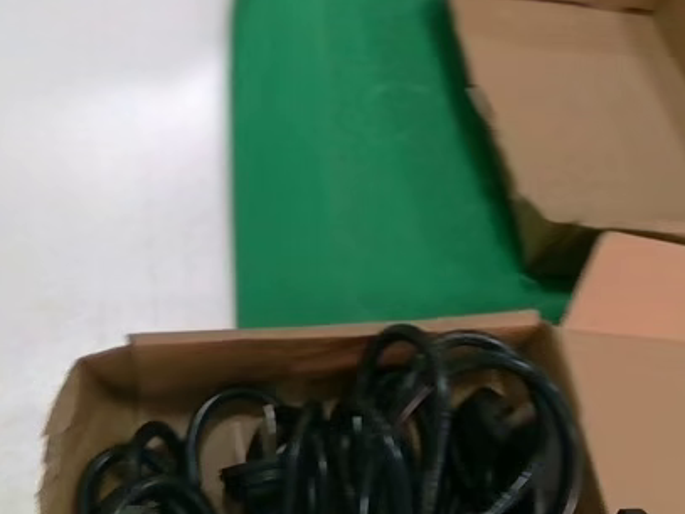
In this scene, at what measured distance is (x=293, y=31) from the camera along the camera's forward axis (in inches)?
16.97

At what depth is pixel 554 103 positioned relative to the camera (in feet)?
1.46

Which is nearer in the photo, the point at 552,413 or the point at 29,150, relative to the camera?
the point at 552,413

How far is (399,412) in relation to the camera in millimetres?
251

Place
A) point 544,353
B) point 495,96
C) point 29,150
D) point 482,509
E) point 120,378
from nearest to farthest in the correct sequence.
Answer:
point 482,509
point 120,378
point 544,353
point 29,150
point 495,96

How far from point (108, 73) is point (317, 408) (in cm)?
25.0

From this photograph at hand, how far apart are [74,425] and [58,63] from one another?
23.6 cm

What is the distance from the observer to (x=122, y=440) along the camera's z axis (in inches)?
10.98

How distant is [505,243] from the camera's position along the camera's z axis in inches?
14.81

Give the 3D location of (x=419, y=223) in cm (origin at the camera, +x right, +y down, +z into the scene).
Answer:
(4.3, -1.9, 37.2)

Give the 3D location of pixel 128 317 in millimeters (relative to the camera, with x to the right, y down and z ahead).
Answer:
(-103, 29, 317)

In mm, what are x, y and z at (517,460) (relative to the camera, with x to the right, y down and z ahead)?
(70, 82, 266)

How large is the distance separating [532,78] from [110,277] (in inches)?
12.04

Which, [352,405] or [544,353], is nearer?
[352,405]

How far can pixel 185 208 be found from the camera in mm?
355

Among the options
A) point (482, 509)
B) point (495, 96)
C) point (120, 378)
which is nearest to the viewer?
point (482, 509)

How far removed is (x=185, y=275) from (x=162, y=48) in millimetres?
164

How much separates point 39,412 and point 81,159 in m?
0.14

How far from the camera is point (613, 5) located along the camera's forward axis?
510 mm

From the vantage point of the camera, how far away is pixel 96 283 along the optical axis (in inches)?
12.71

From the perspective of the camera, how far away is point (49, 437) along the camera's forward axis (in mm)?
242

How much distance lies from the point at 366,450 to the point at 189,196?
0.591ft

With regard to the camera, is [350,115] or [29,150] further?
[350,115]
